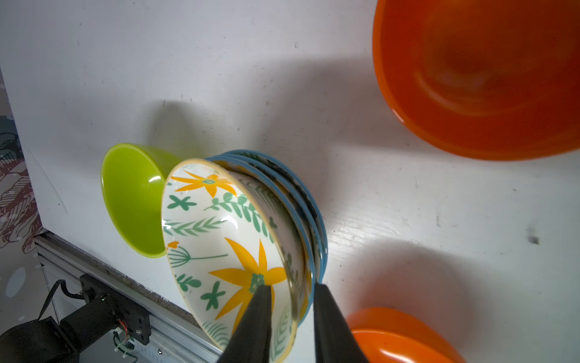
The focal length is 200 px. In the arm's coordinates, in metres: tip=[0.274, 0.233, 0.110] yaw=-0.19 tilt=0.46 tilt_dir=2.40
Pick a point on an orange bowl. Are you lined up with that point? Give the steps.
Orange bowl: at (385, 348)
Spot straight below the gripper: (291, 296)
Offset right in the picture ~ 0.052 m
Offset up in the picture ~ -0.097 m
Picture right, in the arm's axes = (cos(yaw), sin(yaw)) = (cos(-0.19), sin(-0.19)) = (0.982, -0.189)
Picture up, in the arm's axes = (-sin(yaw), cos(yaw)) = (0.189, 0.982)
Move = offset right * picture right + offset up * picture up = 0.052 * (0.982, -0.189) + (-0.097) * (0.189, 0.982) = (0.033, -0.105) m
Target = tip + move = (0.274, 0.233) + (0.033, -0.105) = (0.307, 0.128) m
Distance to move = sqrt(0.033**2 + (-0.105)**2) = 0.110 m
Lined up (within 0.02 m)? 0.110 >= 0.02, so no
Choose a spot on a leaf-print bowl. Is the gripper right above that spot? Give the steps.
Leaf-print bowl: at (224, 256)
Spot straight below the gripper: (291, 296)
Offset right in the picture ~ -0.077 m
Offset up in the picture ~ -0.025 m (measured parallel to the ground, though from here the point appears above the landing spot)
Picture right, in the arm's axes = (cos(yaw), sin(yaw)) = (cos(-0.19), sin(-0.19)) = (0.982, -0.189)
Picture up, in the arm's axes = (-sin(yaw), cos(yaw)) = (0.189, 0.982)
Move = offset right * picture right + offset up * picture up = -0.077 * (0.982, -0.189) + (-0.025) * (0.189, 0.982) = (-0.080, -0.010) m
Target = tip + move = (0.274, 0.233) + (-0.080, -0.010) = (0.194, 0.223) m
Distance to move = sqrt((-0.080)**2 + (-0.010)**2) = 0.081 m
Lined up (within 0.02 m)? 0.081 >= 0.02, so no
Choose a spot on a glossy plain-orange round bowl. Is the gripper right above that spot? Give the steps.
Glossy plain-orange round bowl: at (478, 63)
Spot straight below the gripper: (291, 296)
Offset right in the picture ~ 0.081 m
Offset up in the picture ~ 0.107 m
Picture right, in the arm's axes = (cos(yaw), sin(yaw)) = (cos(-0.19), sin(-0.19)) = (0.982, -0.189)
Picture up, in the arm's axes = (-sin(yaw), cos(yaw)) = (0.189, 0.982)
Move = offset right * picture right + offset up * picture up = 0.081 * (0.982, -0.189) + 0.107 * (0.189, 0.982) = (0.100, 0.090) m
Target = tip + move = (0.274, 0.233) + (0.100, 0.090) = (0.374, 0.323) m
Distance to move = sqrt(0.100**2 + 0.090**2) = 0.135 m
Lined up (within 0.02 m)? 0.135 >= 0.02, so no
